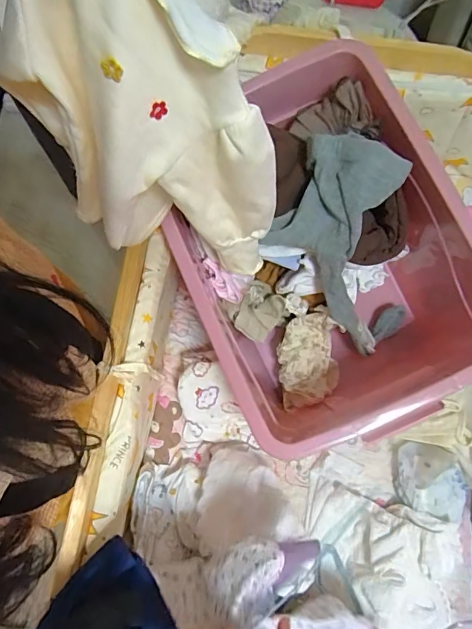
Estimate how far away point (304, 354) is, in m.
0.654
